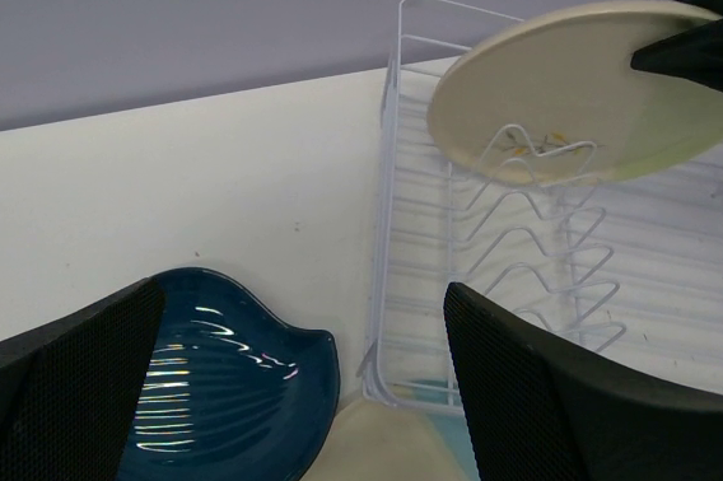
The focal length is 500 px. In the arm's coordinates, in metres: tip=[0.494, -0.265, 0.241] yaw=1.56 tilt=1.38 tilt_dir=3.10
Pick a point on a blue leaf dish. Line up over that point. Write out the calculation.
Blue leaf dish: pixel (220, 406)
Spot straight below the gripper: (256, 403)
Offset right in the picture ~ -0.023 m
Offset up in the picture ~ -0.002 m
Picture right, in the arm's axes = (cos(yaw), sin(yaw)) = (cos(1.56), sin(1.56)) = (0.011, 1.000)
Picture up, in the arm's axes = (-sin(yaw), cos(yaw)) = (-1.000, 0.011)
Move = offset right * picture right + offset up * picture up = -0.023 * (0.011, 1.000) + (-0.002) * (-1.000, 0.011) = (0.002, -0.023) m
Target = tip + move = (0.494, -0.265) + (0.002, -0.023) = (0.496, -0.288) m
Length of the move = sqrt(0.002**2 + (-0.023)**2) = 0.023 m
Lined up to begin with (within 0.02 m)? 0.023 >= 0.02, so no
